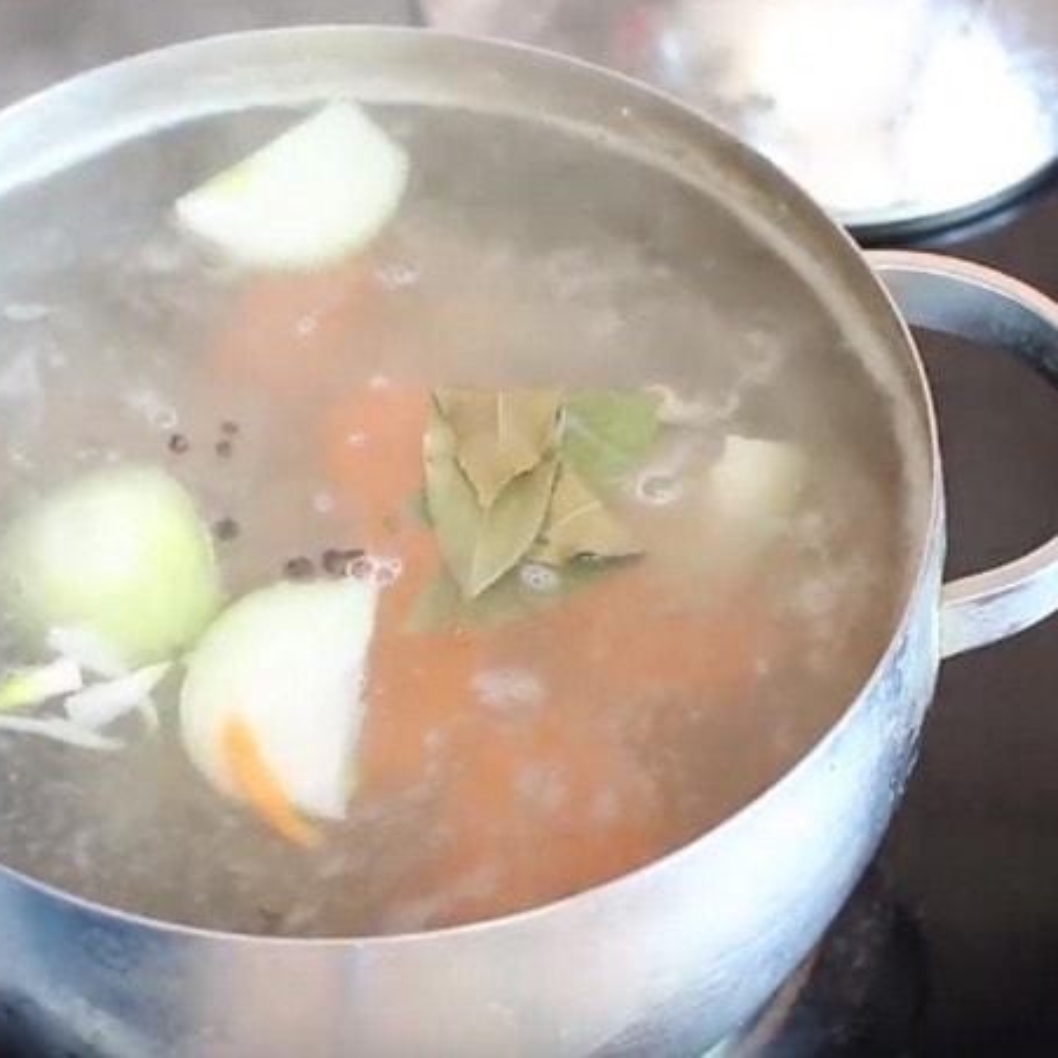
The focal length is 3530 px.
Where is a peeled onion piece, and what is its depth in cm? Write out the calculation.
Location: (282, 700)
Opposite edges: (263, 817), (301, 582)
Size in the image = √((301 - 263)² + (817 - 582)²) = 238 px
True size ≈ 4.7 cm
Depth = focal length · true size / size in the image = 3530 · 4.7 / 238 = 69.7 cm
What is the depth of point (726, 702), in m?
0.695
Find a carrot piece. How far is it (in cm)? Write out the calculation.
Location: (263, 784)
Opposite edges: (221, 726), (306, 845)
Size in the image = √((306 - 221)² + (845 - 726)²) = 146 px
True size ≈ 2.9 cm
Depth = focal length · true size / size in the image = 3530 · 2.9 / 146 = 70.1 cm
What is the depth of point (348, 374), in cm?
76.0
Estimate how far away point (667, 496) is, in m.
0.730
